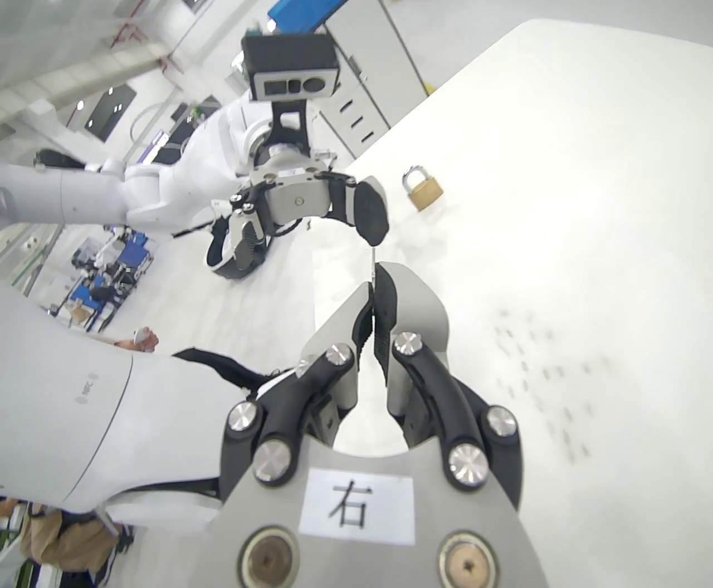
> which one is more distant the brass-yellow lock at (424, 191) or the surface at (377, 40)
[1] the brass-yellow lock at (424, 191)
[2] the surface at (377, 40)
[2] the surface at (377, 40)
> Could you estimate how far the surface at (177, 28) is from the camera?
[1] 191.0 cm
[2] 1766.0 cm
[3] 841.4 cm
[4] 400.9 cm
[4] 400.9 cm
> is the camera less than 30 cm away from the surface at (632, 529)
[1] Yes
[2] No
[1] Yes
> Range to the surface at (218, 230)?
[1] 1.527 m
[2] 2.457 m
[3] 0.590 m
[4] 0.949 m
[2] 2.457 m
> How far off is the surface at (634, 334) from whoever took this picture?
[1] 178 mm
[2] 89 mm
[1] 178 mm
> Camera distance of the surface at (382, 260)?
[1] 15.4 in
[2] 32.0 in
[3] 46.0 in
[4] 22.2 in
[1] 15.4 in
